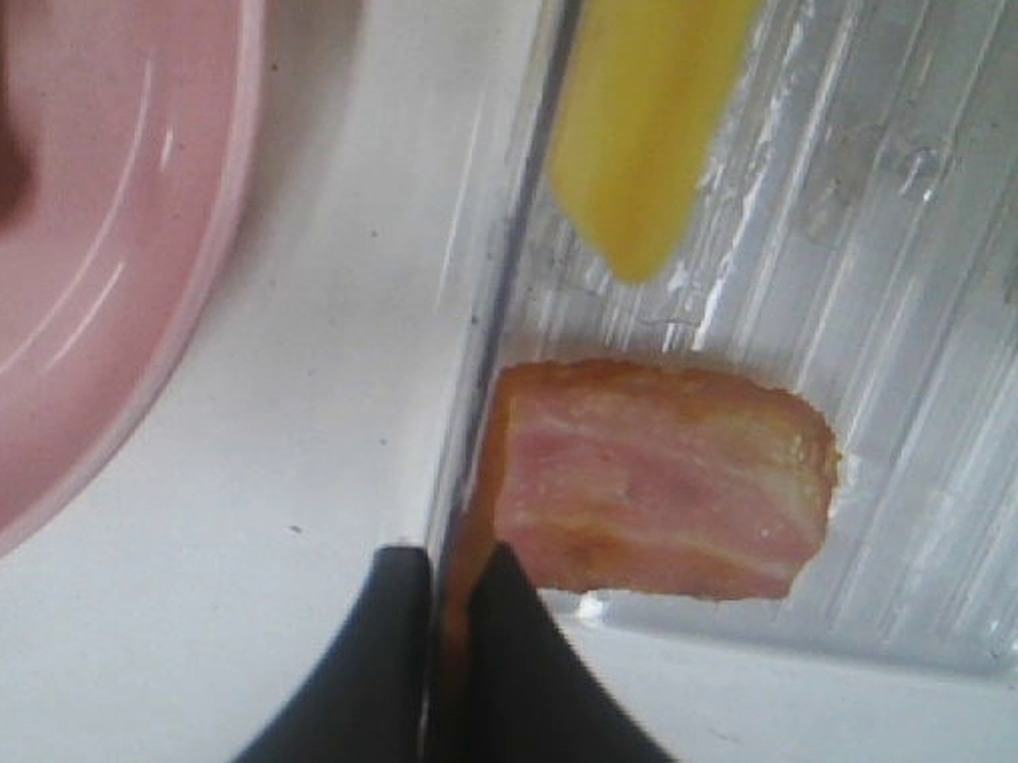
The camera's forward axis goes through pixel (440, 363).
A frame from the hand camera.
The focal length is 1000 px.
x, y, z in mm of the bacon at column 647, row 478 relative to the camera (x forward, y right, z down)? (170, 35, 20)
